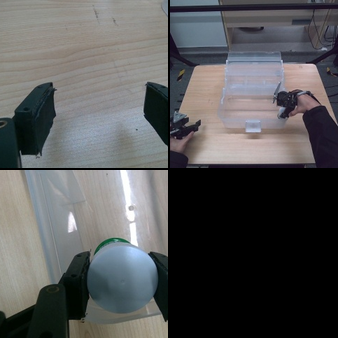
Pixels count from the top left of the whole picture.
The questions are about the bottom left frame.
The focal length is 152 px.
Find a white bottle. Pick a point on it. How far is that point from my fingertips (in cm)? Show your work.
Where the fingertips would meet: pixel (118, 265), depth ≈ 11.2 cm
White bottle: pixel (121, 276), depth ≈ 8.4 cm
Forward = object depth - fingertip depth = 8.4 - 11.2 = -2.8 cm
Right of the fingertips ≈ 0.0 cm
Down from the fingertips ≈ 0.4 cm
Distance = √(forward² + right² + down²) = √((-2.8)² + 0.0² + 0.4²) = 2.8 cm
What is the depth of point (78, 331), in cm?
20.2
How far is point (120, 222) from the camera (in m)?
0.183
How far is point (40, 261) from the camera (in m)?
0.190
